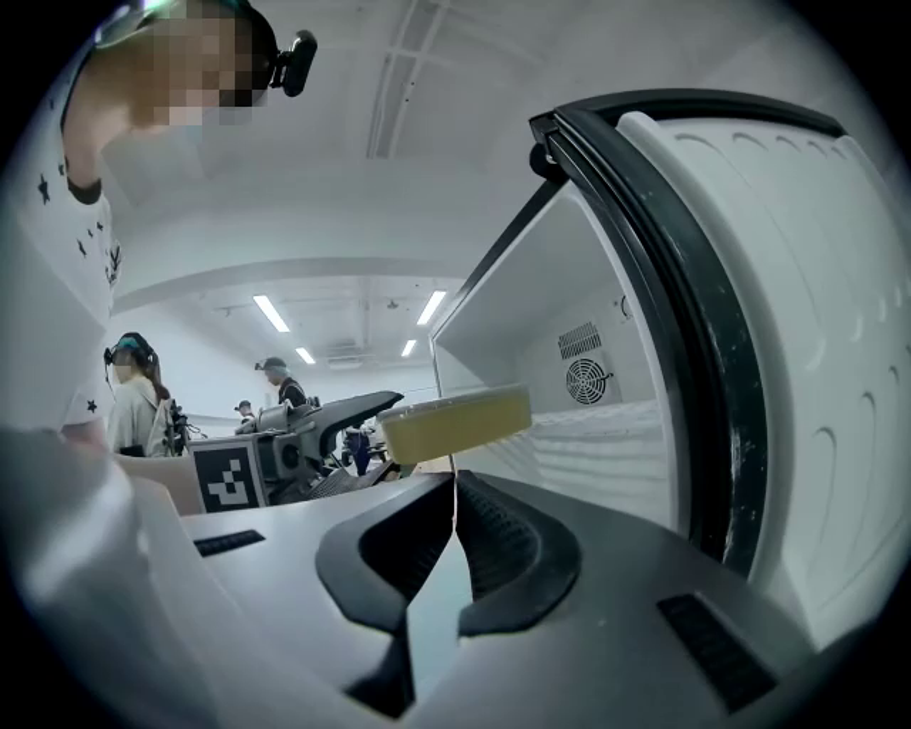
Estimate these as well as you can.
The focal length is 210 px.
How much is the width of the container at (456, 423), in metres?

I'd put it at 0.048 metres.

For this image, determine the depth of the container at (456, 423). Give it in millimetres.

Around 178 millimetres.

